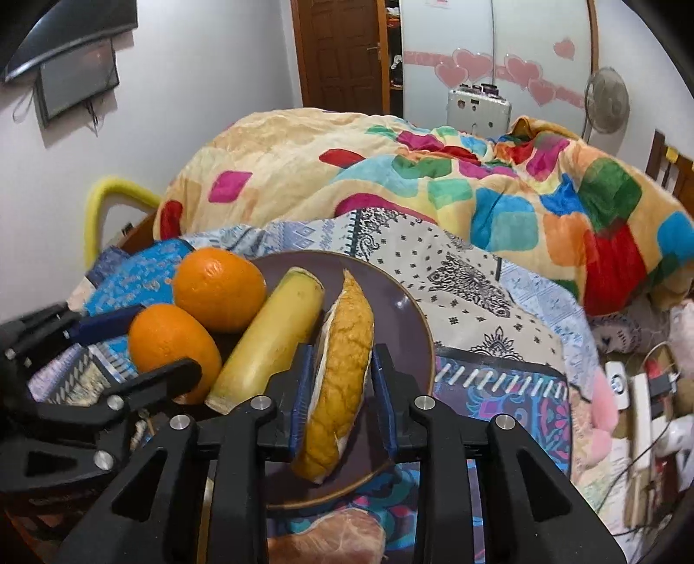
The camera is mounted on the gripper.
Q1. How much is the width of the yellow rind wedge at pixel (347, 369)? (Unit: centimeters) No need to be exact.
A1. Around 2 centimeters

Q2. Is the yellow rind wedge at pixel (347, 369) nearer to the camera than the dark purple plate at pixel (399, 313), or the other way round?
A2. The yellow rind wedge

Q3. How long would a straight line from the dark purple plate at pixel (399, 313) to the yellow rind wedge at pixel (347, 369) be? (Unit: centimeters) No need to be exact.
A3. Around 8 centimeters

